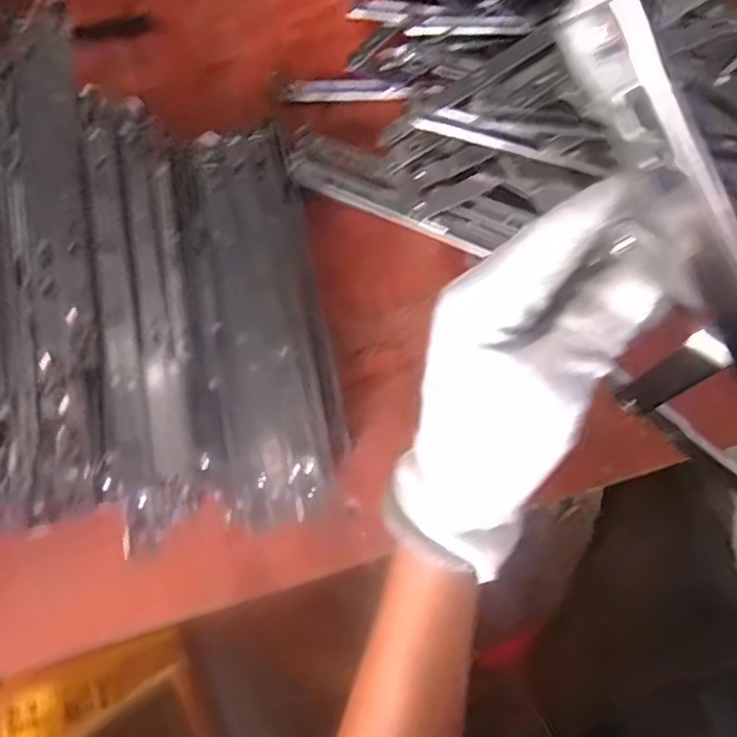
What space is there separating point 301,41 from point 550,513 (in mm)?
501

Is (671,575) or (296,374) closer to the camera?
(296,374)

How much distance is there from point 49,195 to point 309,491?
0.882 feet

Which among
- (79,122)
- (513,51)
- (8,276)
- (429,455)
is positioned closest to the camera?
(429,455)

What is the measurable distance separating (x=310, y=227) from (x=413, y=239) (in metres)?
0.08

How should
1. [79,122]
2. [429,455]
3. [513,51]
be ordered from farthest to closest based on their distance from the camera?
[513,51]
[79,122]
[429,455]

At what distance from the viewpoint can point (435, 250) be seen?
472 millimetres

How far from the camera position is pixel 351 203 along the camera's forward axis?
490 mm

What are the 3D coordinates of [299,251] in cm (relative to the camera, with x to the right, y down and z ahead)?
(-5.4, -9.1, 47.2)

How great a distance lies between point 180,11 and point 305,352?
37.8cm

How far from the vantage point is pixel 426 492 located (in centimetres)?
24.5

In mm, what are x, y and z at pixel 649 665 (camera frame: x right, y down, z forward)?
(234, 247, 507)

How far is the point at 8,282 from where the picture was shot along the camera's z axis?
1.276 ft

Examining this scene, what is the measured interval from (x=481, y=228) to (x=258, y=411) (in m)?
0.23

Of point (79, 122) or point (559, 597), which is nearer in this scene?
point (79, 122)

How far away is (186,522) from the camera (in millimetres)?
417

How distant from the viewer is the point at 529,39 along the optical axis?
1.685 ft

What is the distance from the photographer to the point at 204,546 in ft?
1.38

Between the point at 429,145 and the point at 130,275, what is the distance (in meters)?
0.25

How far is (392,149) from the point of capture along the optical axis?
1.591ft

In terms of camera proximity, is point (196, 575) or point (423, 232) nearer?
point (196, 575)

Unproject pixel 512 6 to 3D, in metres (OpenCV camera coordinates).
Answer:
(0.125, -0.314, 0.528)

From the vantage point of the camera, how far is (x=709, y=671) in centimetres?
49.4
